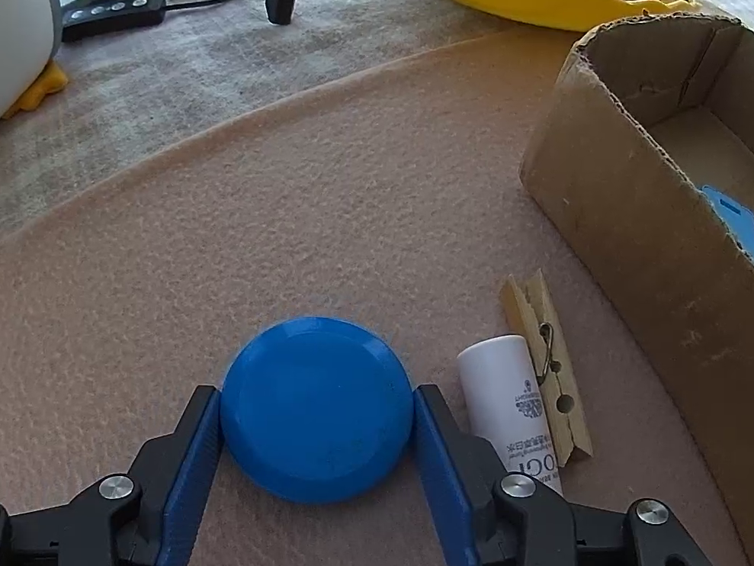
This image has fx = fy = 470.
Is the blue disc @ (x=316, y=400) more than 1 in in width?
yes
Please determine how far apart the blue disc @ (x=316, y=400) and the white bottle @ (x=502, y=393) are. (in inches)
Between the blue disc @ (x=316, y=400) and the white bottle @ (x=502, y=393), the distance is 1.8 in.
